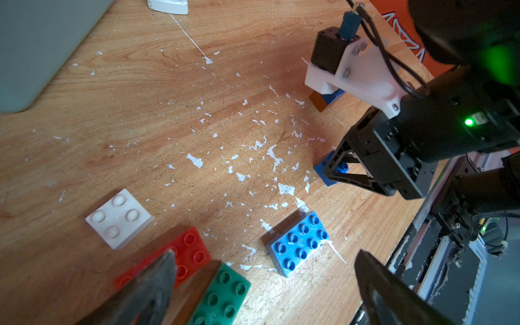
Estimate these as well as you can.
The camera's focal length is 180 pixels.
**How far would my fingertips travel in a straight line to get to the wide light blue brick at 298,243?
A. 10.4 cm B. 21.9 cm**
A

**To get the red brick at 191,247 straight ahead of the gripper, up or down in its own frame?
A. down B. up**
A

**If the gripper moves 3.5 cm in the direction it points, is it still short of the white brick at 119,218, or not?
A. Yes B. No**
A

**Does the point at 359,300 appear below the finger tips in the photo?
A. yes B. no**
A

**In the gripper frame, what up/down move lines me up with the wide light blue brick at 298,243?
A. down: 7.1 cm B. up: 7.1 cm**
A

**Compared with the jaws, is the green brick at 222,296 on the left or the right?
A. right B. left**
B

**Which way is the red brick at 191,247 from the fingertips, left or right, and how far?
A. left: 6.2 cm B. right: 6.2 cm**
A

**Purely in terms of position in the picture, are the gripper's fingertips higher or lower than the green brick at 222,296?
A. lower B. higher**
B

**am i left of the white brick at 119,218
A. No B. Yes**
A

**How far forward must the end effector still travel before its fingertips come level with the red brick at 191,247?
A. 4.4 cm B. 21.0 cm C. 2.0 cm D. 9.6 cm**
A

